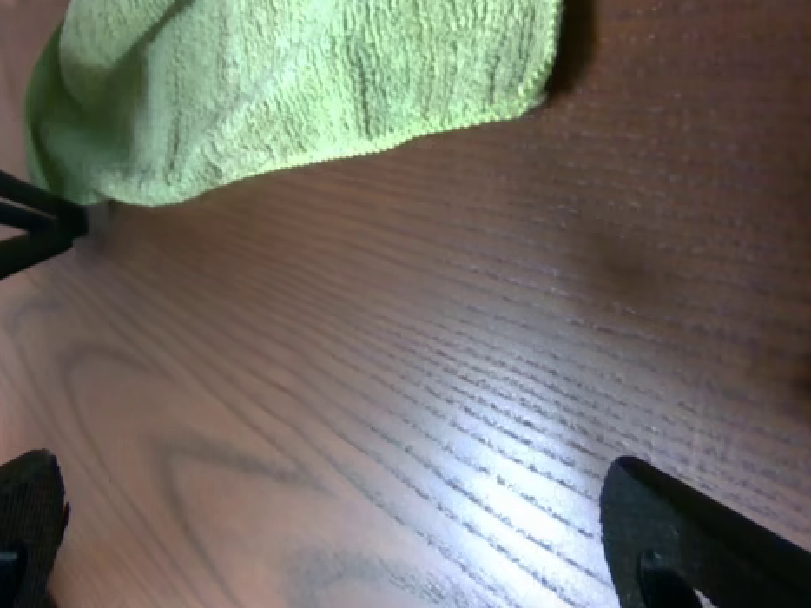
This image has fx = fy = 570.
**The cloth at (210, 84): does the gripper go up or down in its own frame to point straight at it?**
Up

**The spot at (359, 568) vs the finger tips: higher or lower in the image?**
Lower

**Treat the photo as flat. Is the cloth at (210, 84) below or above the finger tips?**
Above

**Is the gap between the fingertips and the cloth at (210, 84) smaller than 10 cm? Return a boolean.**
False

